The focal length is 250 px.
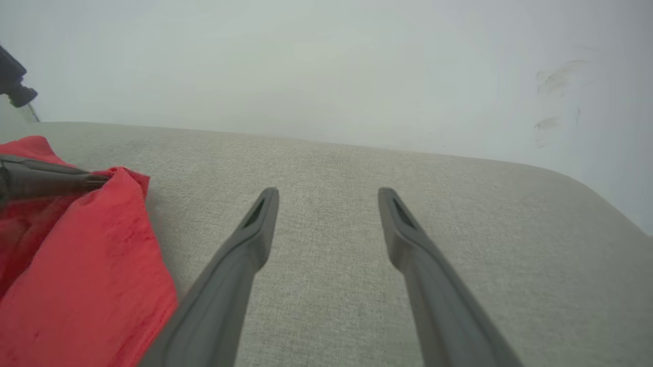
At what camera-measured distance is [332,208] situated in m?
0.255

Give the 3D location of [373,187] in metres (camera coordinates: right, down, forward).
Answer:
(0.056, 0.007, 0.291)

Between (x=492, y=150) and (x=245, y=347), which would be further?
(x=492, y=150)

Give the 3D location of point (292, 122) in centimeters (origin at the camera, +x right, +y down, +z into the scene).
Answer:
(-7.8, -13.9, 58.9)

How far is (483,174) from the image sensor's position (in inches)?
13.45

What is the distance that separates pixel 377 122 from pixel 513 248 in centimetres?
39.1

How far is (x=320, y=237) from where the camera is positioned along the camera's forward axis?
0.221 m

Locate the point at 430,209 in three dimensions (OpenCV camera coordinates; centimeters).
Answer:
(11.2, 3.0, 26.4)

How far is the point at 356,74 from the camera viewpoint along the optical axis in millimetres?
512

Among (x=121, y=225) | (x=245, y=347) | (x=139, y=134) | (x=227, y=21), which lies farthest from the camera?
(x=227, y=21)

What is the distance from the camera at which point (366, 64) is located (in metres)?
0.501

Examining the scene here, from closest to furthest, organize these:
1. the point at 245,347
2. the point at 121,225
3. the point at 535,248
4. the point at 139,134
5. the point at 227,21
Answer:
the point at 245,347 < the point at 121,225 < the point at 535,248 < the point at 139,134 < the point at 227,21

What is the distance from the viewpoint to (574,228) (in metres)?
0.252

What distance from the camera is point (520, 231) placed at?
0.244 metres

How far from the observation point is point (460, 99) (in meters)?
0.507

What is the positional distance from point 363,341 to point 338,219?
0.356 ft

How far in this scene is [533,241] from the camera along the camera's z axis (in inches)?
9.13

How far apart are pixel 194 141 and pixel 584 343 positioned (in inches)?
18.83

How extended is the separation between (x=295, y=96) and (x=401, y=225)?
0.522 m

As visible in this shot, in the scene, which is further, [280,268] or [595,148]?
[595,148]

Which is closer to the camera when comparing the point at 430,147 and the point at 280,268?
the point at 280,268

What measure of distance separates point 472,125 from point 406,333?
19.87 inches

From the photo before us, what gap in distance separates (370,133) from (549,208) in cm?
36.1
